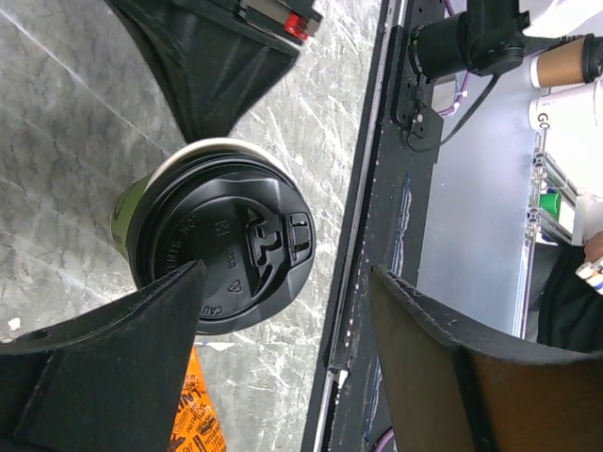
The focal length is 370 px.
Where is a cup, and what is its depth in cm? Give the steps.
Location: (572, 108)
Edges: (564, 91), (569, 128)
Apparent size = sqrt((569 - 564)^2 + (128 - 91)^2) = 37 px
Actual size ≈ 7.1 cm
Depth = focal length * actual size / apparent size = 370 * 7.1 / 37 = 71.0 cm
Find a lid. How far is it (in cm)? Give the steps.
Location: (227, 209)
Edges: (152, 185), (296, 294)
Apparent size = sqrt((296 - 152)^2 + (294 - 185)^2) = 181 px
Actual size ≈ 8.1 cm
Depth = focal length * actual size / apparent size = 370 * 8.1 / 181 = 16.6 cm
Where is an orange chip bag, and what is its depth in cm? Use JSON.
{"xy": [195, 432], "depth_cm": 26.7}
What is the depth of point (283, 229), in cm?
16.5
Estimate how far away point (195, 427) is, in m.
0.268
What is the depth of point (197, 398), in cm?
27.5
